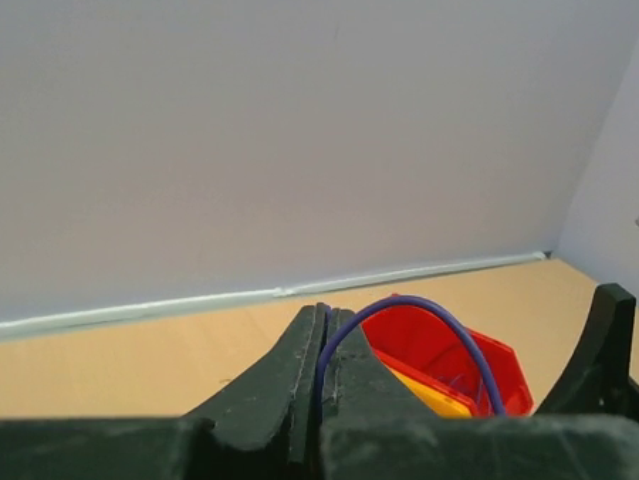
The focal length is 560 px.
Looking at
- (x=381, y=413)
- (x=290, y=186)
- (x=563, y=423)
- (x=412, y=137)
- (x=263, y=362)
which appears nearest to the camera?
(x=563, y=423)

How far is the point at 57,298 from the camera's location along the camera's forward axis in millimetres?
604

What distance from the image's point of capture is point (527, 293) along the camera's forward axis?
0.83 m

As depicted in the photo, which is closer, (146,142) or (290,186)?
(146,142)

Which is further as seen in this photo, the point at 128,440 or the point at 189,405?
the point at 189,405

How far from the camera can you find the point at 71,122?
1.737ft

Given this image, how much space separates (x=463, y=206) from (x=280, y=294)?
1.035ft

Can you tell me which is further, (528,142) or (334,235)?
(528,142)

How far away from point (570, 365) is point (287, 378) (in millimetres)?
223

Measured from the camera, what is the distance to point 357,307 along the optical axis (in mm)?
727

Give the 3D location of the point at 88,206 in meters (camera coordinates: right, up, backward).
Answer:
(-0.232, 0.033, -0.573)

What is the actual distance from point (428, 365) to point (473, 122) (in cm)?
35.6

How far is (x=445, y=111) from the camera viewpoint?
2.403ft

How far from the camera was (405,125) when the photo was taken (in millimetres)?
712

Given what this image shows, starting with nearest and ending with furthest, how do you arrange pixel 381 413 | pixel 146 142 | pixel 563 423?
pixel 563 423 → pixel 381 413 → pixel 146 142

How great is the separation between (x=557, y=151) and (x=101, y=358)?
2.395 feet

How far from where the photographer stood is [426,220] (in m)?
0.81

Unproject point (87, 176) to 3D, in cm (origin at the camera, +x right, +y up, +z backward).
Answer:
(-22.7, 6.2, -55.9)

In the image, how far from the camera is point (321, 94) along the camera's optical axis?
2.084 ft

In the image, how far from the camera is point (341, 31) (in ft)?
2.00

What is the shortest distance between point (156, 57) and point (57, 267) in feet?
0.78

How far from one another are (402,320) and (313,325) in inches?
19.31

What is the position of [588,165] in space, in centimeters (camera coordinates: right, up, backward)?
(46.4, 12.9, -93.3)
